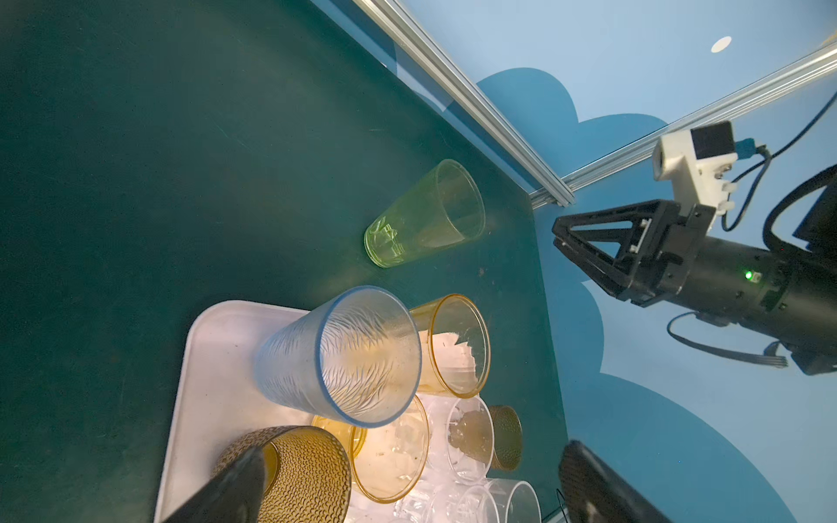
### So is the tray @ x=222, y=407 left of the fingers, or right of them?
left

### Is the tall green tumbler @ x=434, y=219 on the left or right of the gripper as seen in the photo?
right

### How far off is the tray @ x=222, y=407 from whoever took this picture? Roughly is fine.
24 centimetres

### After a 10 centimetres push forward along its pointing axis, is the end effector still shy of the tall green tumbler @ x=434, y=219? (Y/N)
Y

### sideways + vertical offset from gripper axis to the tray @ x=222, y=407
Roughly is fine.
15 centimetres left / 10 centimetres down

